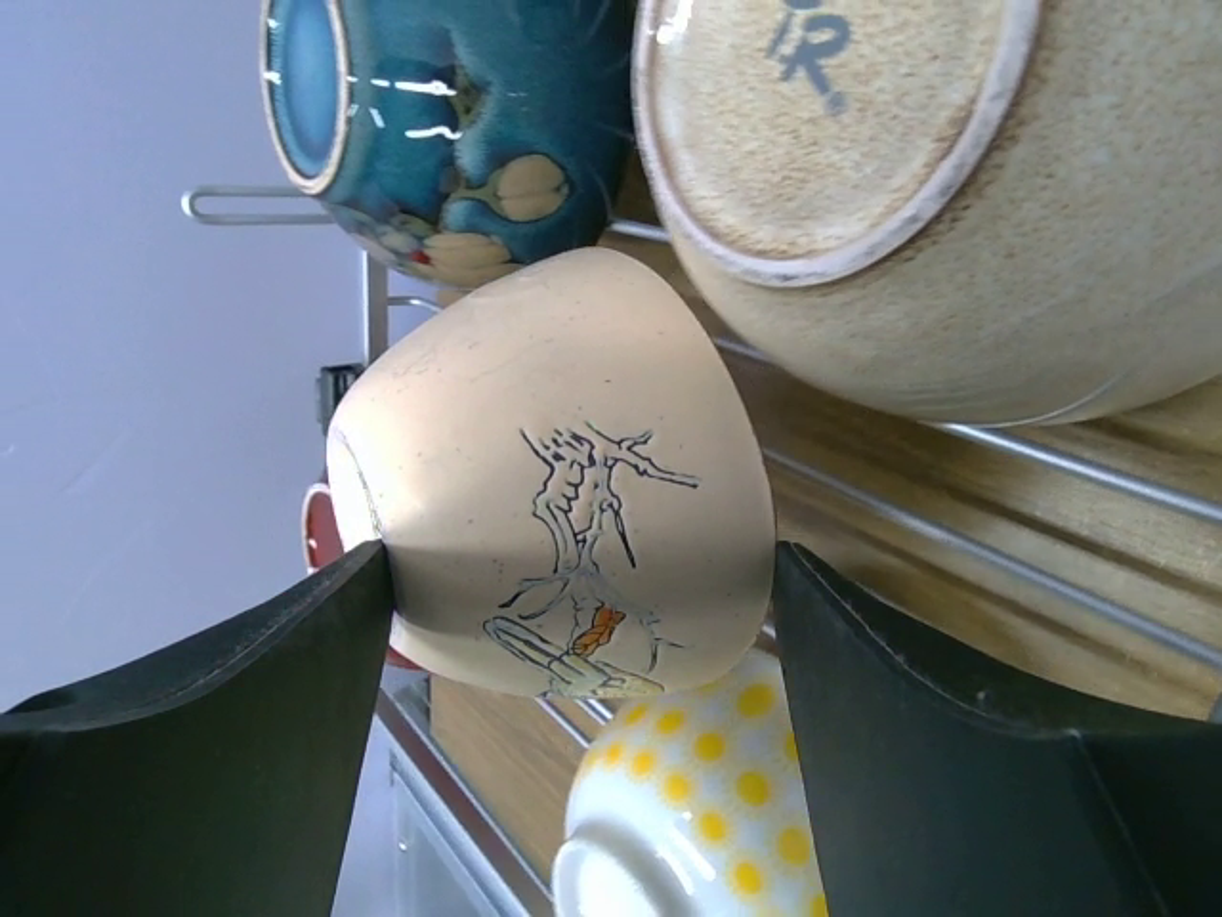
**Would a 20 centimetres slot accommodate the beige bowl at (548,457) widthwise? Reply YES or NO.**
YES

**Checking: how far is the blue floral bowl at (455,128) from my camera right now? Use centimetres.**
18.4 centimetres

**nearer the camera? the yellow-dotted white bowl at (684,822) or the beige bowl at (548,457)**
The beige bowl

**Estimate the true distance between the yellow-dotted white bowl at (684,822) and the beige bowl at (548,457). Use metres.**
0.098 metres

